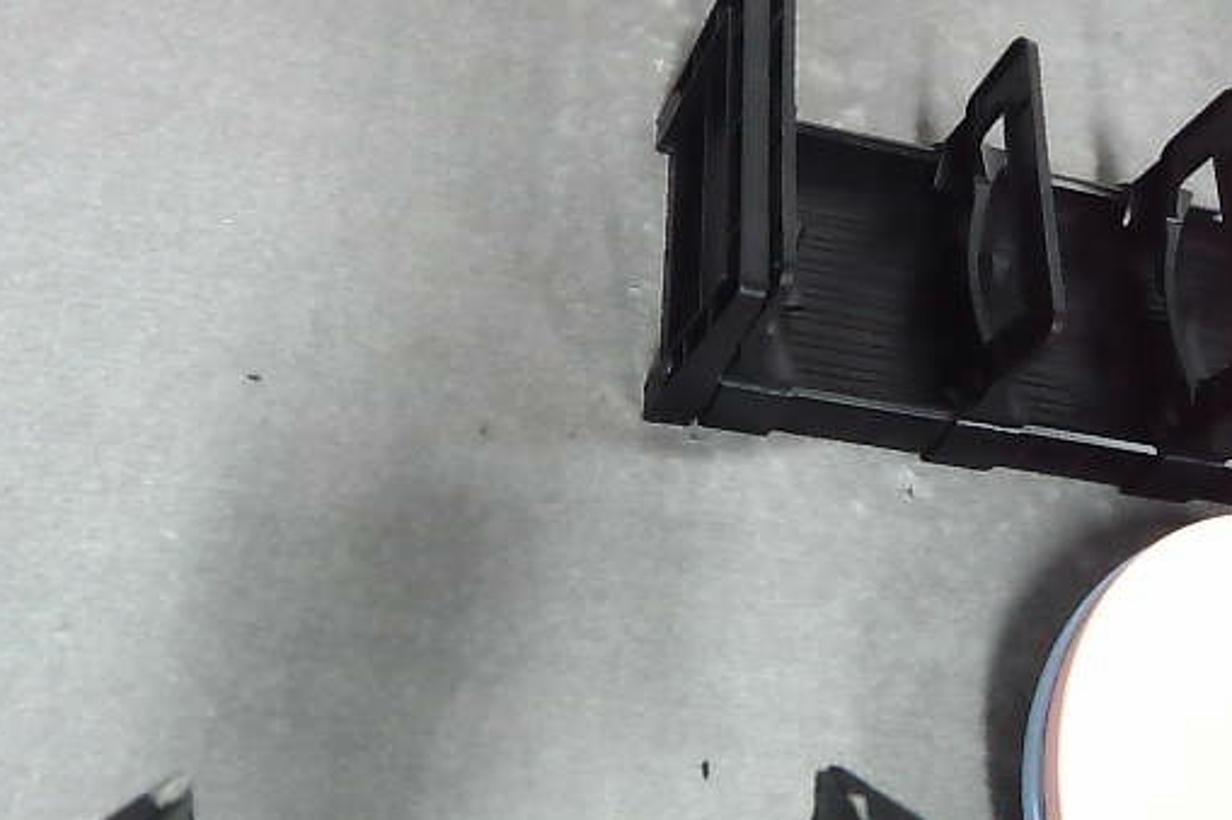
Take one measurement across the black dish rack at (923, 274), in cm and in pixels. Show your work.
True size ~ 13.0 cm
Edges: (937, 460), (998, 58)
Apparent size = sqrt((998 - 937)**2 + (460 - 58)**2) = 407 px
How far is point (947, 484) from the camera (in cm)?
37.8
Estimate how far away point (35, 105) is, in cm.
35.6
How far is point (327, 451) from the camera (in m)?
0.338
